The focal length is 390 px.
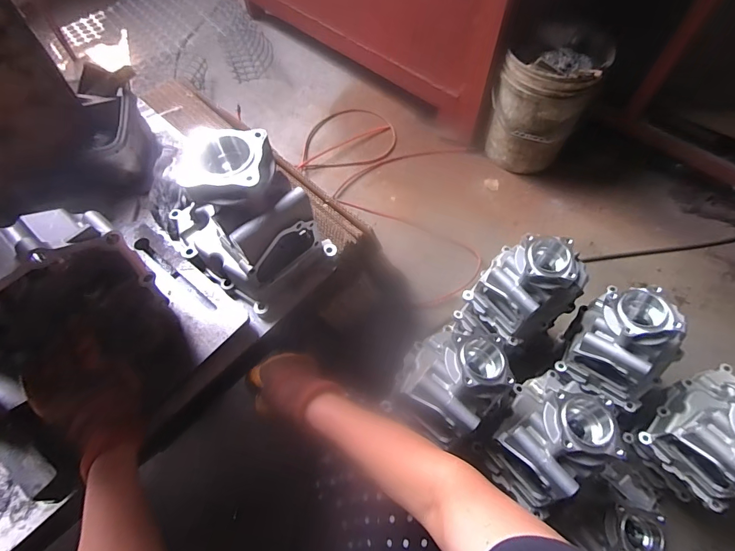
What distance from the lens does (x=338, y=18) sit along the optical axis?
1552mm

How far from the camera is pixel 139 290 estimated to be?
49.5cm

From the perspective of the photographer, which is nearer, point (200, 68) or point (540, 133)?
point (540, 133)

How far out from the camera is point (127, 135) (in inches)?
25.47

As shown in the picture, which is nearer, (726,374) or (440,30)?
(726,374)

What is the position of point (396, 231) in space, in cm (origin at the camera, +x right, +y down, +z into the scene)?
(9.4, -14.5, 127.9)

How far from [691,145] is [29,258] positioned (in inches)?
69.23

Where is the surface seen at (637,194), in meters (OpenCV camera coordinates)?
(0.975, -0.293, 1.402)

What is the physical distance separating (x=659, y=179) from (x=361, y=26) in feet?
4.08

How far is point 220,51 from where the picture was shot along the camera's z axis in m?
1.66

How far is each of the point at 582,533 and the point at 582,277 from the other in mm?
515

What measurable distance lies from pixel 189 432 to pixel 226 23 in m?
1.65

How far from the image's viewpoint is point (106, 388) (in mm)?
445

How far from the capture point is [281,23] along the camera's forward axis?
172.1 cm

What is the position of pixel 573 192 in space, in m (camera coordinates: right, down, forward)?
(0.744, -0.301, 1.404)

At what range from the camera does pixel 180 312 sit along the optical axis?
0.54m

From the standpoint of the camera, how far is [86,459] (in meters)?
0.40

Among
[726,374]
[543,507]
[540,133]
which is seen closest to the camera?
[543,507]

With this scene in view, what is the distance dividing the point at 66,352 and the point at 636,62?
2.92m

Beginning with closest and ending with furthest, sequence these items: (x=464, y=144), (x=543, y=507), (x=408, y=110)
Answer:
1. (x=543, y=507)
2. (x=464, y=144)
3. (x=408, y=110)

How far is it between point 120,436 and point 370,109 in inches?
57.37

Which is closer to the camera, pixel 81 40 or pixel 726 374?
pixel 726 374

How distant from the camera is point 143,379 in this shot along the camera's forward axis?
47.0 centimetres
